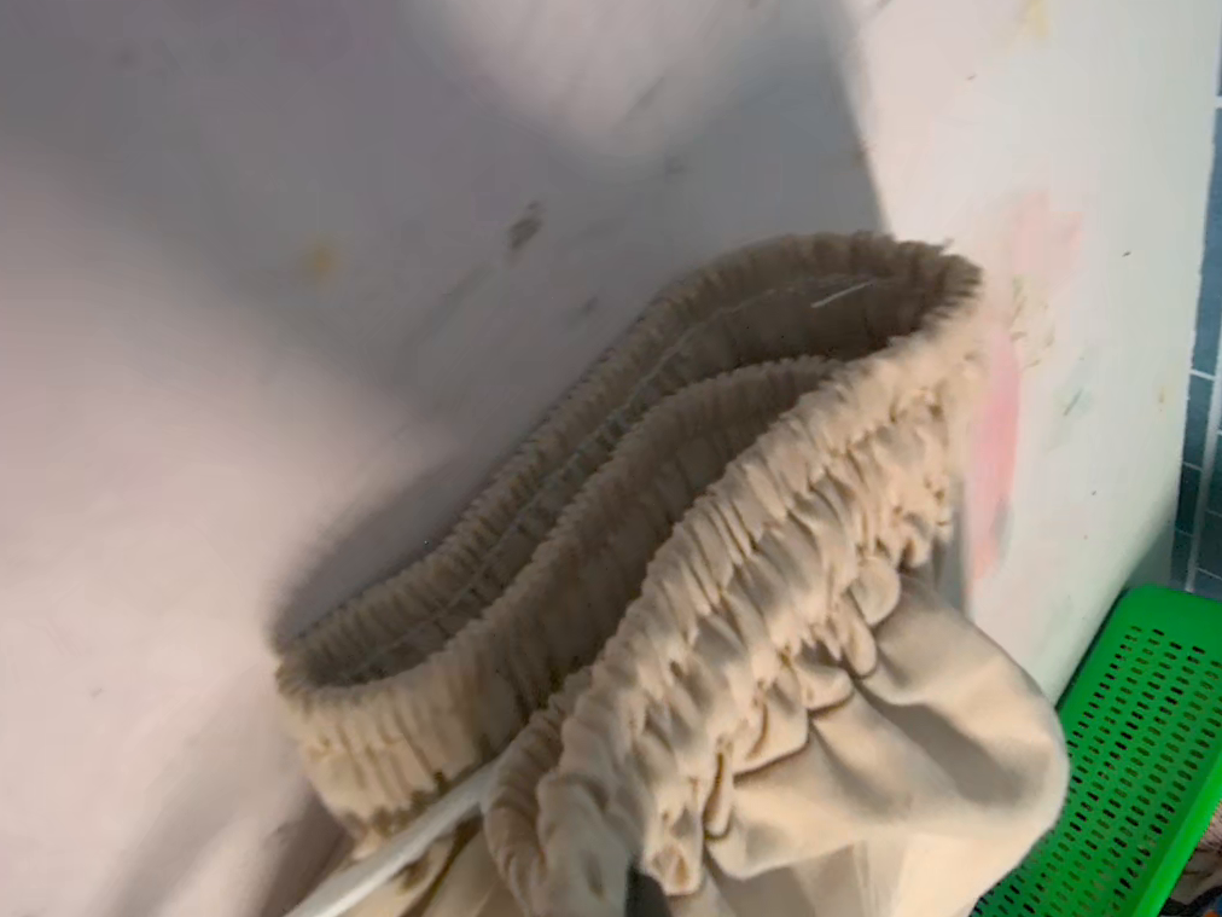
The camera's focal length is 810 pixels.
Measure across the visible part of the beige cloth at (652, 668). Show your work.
True size ≈ 13.2 cm
Edges: (283, 668), (1018, 668)
Size in pixels = 1018 - 283 = 735 px
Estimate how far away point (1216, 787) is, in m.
0.493
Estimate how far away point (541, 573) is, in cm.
12.6
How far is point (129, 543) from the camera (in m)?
0.105
